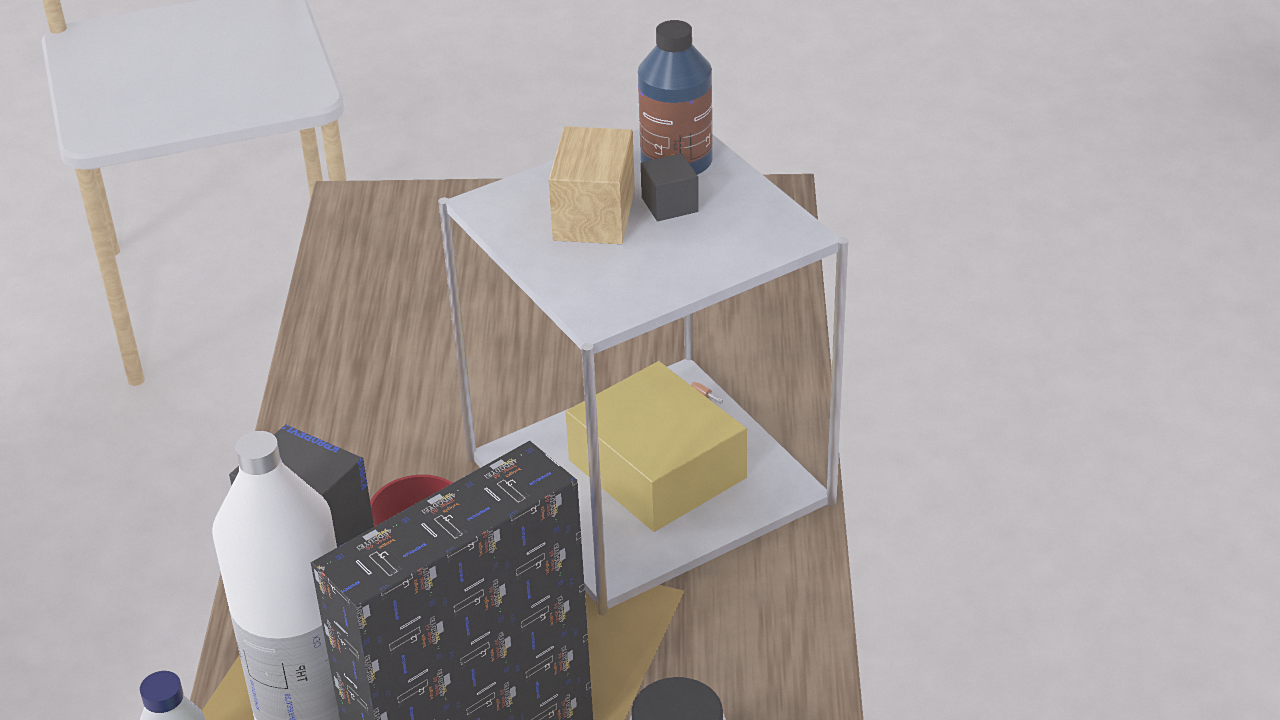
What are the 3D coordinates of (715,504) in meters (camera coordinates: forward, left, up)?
(1.831, -0.068, -0.130)

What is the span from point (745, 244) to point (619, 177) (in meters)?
0.12

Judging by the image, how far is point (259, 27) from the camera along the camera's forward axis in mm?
3352

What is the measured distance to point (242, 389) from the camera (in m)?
3.35

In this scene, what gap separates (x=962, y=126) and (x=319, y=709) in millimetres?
2575

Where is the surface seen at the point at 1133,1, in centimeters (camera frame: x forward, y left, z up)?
(424.1, -103.2, 74.9)

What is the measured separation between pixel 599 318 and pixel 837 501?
371mm

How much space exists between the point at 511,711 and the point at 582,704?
79 mm

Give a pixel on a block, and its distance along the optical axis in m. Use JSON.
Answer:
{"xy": [592, 185], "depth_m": 1.624}

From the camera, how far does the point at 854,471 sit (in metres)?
3.16

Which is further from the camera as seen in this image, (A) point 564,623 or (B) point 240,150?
(B) point 240,150

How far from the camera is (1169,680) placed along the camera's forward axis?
110.75 inches

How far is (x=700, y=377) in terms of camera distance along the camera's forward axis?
77.49 inches

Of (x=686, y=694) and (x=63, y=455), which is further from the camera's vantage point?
(x=63, y=455)

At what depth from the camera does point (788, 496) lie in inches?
72.29

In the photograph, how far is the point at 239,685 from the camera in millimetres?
1694

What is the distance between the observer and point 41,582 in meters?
3.02

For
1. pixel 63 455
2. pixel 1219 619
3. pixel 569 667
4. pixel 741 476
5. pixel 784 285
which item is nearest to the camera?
pixel 569 667
